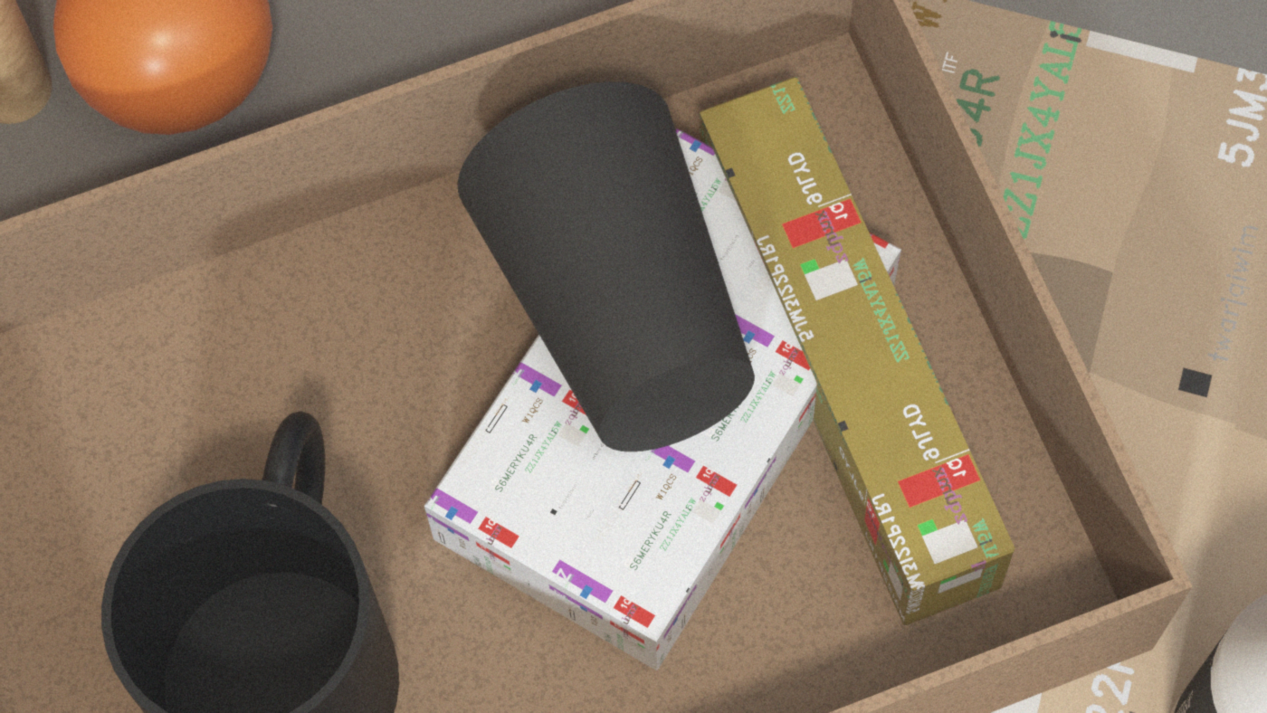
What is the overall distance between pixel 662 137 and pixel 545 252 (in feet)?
0.193

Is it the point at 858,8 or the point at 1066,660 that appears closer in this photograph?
the point at 1066,660

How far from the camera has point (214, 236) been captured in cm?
94.0

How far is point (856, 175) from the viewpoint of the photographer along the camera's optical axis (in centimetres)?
96.3

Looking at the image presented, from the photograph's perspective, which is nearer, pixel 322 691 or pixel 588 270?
pixel 322 691

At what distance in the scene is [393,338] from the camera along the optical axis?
94.2 cm

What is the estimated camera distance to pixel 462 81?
2.972ft

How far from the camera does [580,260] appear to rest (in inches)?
33.60

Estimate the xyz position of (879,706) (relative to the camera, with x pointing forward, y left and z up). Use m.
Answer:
(0.817, -0.076, -0.108)

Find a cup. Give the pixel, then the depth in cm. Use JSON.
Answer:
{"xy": [612, 261], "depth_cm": 85.0}

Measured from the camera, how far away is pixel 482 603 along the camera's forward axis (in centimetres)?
90.6

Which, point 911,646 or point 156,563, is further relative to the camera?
point 911,646

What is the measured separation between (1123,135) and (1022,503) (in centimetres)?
15.0

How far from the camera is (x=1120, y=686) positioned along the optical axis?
89.5cm

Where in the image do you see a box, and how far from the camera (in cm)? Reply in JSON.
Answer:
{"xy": [861, 358], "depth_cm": 88.8}

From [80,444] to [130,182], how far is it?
0.102 metres

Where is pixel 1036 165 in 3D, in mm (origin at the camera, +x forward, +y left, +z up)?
(967, -148, 70)

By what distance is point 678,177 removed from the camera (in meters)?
0.877

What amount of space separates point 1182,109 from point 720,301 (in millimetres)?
222
